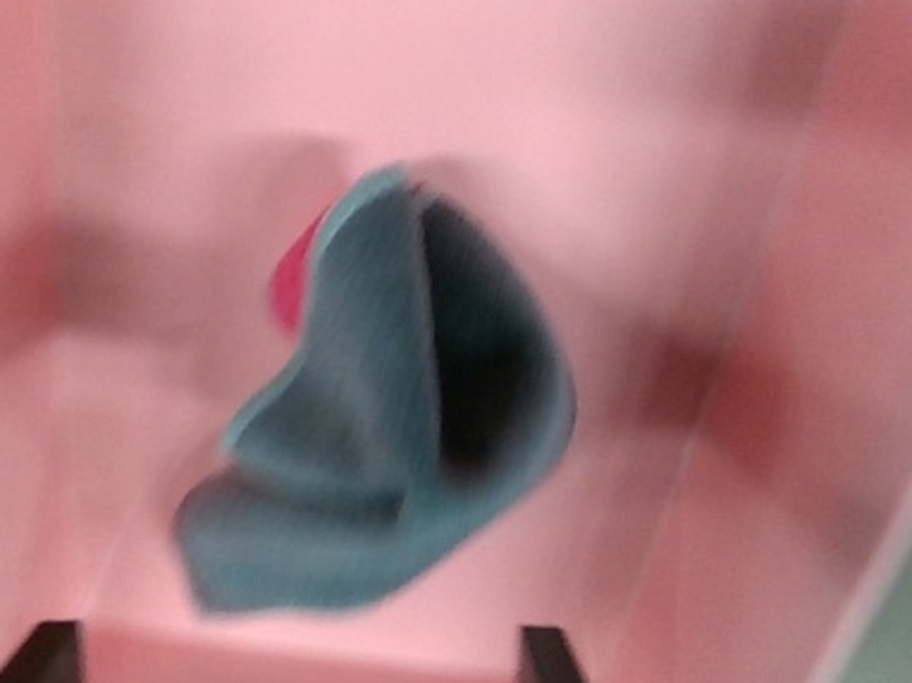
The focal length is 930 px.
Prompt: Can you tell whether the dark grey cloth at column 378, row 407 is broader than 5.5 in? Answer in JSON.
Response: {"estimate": false}

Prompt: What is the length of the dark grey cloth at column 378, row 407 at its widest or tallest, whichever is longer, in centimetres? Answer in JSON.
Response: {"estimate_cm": 11.1}

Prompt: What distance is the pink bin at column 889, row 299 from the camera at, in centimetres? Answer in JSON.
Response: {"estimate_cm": 21.9}

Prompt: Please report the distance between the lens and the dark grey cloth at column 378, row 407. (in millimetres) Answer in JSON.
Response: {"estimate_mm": 218}

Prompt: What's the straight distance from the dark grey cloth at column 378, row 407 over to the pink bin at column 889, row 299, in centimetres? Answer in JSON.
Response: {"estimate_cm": 12.4}

